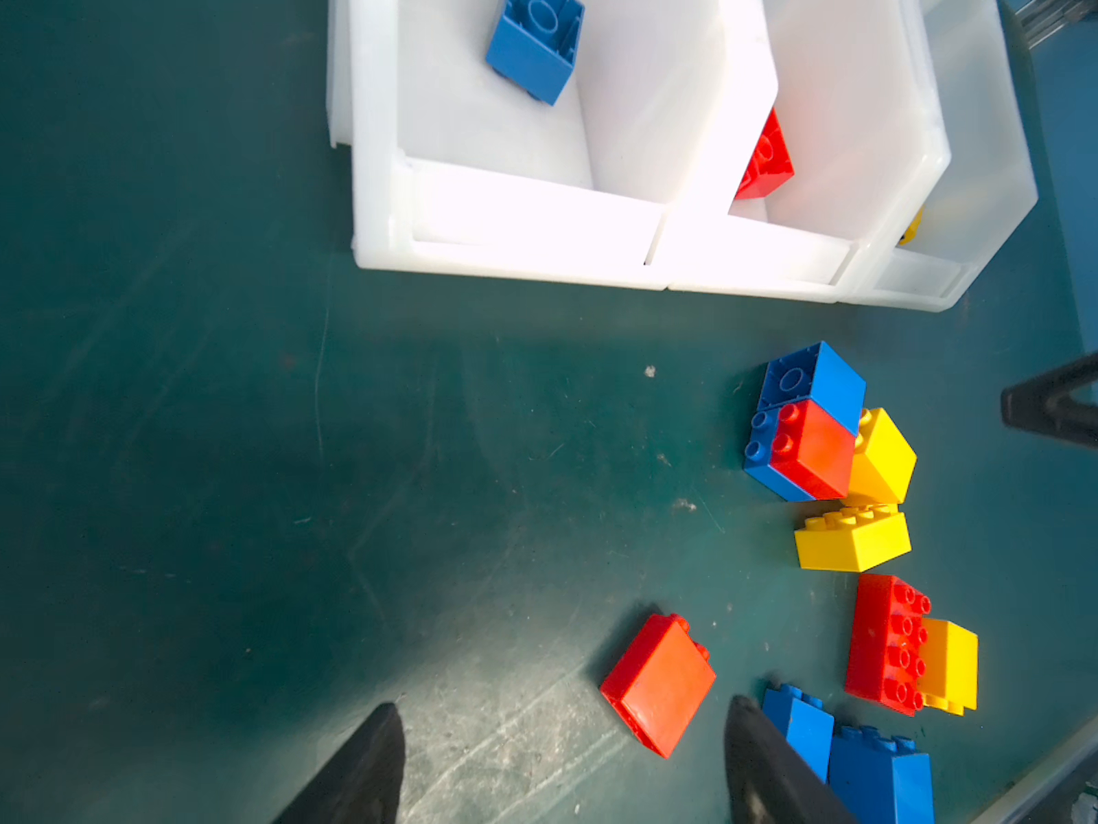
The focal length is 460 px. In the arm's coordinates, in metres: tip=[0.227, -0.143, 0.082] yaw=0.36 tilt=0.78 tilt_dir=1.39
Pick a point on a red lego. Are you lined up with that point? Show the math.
Red lego: pixel (660, 682)
Where the gripper would land, going straight down: (459, 629)
Error right in the picture ≈ 0.077 m
Error up in the picture ≈ -0.023 m
Picture right, in the arm's axes = (cos(yaw), sin(yaw)) = (cos(0.36), sin(0.36)) = (0.936, 0.352)
Picture up, in the arm's axes = (-sin(yaw), cos(yaw)) = (-0.352, 0.936)
Move = error right × picture right + error up × picture up = 0.077 × (0.936, 0.352) + (-0.023) × (-0.352, 0.936) = (0.080, 0.006) m
Target = tip + move = (0.227, -0.143) + (0.080, 0.006) = (0.307, -0.137) m
Length of the move = √(0.080² + 0.006²) = 0.080 m
Lined up (within 0.02 m)? 0.080 ≥ 0.02, so no
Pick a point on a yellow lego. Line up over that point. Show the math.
Yellow lego: pixel (852, 539)
Where the gripper would land, going straight down: (459, 629)
Error right in the picture ≈ 0.182 m
Error up in the picture ≈ 0.028 m
Picture right, in the arm's axes = (cos(yaw), sin(yaw)) = (cos(0.36), sin(0.36)) = (0.936, 0.352)
Picture up, in the arm's axes = (-sin(yaw), cos(yaw)) = (-0.352, 0.936)
Move = error right × picture right + error up × picture up = 0.182 × (0.936, 0.352) + 0.028 × (-0.352, 0.936) = (0.160, 0.090) m
Target = tip + move = (0.227, -0.143) + (0.160, 0.090) = (0.387, -0.053) m
Length of the move = √(0.160² + 0.090²) = 0.184 m
Already lined up (within 0.02 m)? 0.184 ≥ 0.02, so no
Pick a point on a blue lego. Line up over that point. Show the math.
Blue lego: pixel (811, 373)
Where the gripper would land, going straight down: (459, 629)
Error right in the picture ≈ 0.167 m
Error up in the picture ≈ 0.104 m
Picture right, in the arm's axes = (cos(yaw), sin(yaw)) = (cos(0.36), sin(0.36)) = (0.936, 0.352)
Picture up, in the arm's axes = (-sin(yaw), cos(yaw)) = (-0.352, 0.936)
Move = error right × picture right + error up × picture up = 0.167 × (0.936, 0.352) + 0.104 × (-0.352, 0.936) = (0.120, 0.156) m
Target = tip + move = (0.227, -0.143) + (0.120, 0.156) = (0.347, 0.013) m
Length of the move = √(0.120² + 0.156²) = 0.197 m
Already lined up (within 0.02 m)? 0.197 ≥ 0.02, so no
